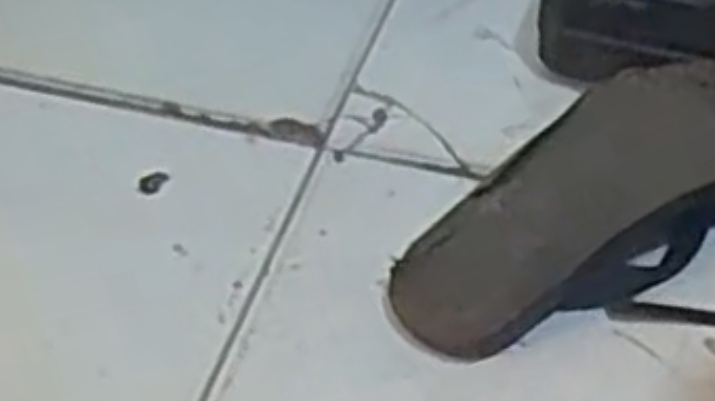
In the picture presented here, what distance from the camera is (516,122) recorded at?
780mm

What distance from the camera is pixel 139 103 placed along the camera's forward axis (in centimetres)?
77.1

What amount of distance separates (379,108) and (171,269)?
170 millimetres

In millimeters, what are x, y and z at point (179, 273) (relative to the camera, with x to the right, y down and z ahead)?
(-93, 38, 691)

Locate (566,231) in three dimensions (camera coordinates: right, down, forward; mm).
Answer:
(105, 16, 660)

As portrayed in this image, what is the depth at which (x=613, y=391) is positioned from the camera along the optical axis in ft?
2.10

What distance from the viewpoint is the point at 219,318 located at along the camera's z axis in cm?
67.2

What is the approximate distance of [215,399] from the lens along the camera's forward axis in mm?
634

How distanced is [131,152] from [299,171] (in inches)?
3.78

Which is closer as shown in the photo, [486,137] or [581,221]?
[581,221]

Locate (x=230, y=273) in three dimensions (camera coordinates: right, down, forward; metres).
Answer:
(-0.066, 0.039, 0.691)

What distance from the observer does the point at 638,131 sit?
701mm

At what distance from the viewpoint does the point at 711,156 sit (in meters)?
0.68

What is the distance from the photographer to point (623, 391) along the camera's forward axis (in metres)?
0.64

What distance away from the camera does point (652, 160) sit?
679 mm

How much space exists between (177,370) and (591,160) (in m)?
0.24

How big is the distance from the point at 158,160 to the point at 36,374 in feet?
0.51

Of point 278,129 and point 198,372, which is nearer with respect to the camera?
point 198,372

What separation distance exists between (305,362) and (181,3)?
0.32 metres

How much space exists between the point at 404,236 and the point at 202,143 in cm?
13.4
